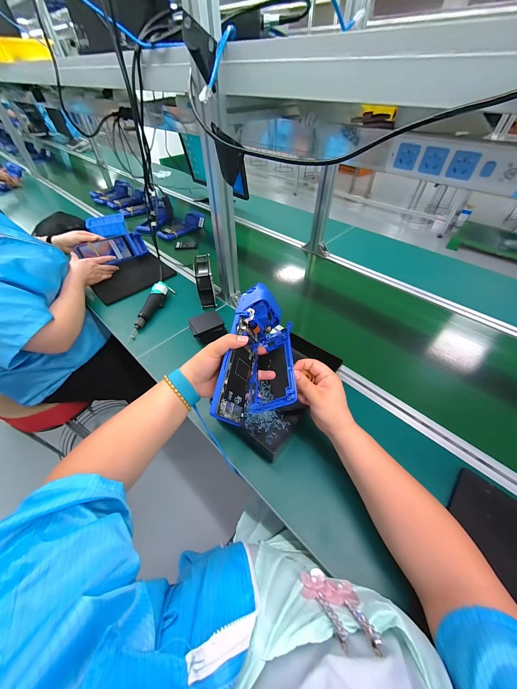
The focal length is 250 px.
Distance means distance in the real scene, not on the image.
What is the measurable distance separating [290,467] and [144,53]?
88.4 cm

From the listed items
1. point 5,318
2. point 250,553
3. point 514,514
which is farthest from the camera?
point 5,318

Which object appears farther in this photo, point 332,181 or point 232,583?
point 332,181

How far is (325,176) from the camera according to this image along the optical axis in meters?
0.78

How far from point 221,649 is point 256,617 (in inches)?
1.99

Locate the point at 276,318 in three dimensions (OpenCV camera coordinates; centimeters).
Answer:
(3.3, -4.7, 44.2)

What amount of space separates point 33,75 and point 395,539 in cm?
233.9

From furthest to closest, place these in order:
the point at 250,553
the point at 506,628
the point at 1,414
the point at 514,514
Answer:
the point at 1,414 > the point at 514,514 > the point at 250,553 > the point at 506,628

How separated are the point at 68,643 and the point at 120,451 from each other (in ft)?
0.56

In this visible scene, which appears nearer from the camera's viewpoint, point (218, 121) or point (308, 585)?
point (308, 585)

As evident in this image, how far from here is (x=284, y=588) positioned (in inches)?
10.84

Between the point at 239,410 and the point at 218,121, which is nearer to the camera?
the point at 239,410

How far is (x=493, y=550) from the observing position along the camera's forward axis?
37.2 cm

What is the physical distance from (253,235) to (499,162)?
105.5 cm

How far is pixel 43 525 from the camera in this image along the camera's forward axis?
10.07 inches

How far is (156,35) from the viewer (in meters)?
0.50

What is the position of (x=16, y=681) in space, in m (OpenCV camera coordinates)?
(-0.143, 0.199, 0.146)

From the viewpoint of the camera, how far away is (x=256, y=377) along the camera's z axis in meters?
0.43

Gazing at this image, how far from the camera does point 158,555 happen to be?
0.87m

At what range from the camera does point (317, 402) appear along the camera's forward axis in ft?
1.26

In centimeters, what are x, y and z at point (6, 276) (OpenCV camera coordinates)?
(-54.6, -14.7, 53.6)

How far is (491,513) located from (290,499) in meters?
0.31

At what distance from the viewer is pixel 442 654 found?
0.804 ft
